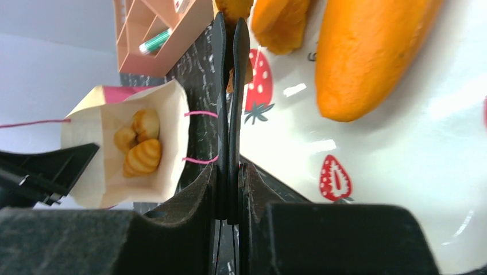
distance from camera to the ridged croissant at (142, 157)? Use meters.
roughly 0.492 m
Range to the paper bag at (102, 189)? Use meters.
roughly 0.389 m
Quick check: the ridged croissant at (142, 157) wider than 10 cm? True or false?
false
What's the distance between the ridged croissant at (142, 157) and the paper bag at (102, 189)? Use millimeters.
roughly 114 mm
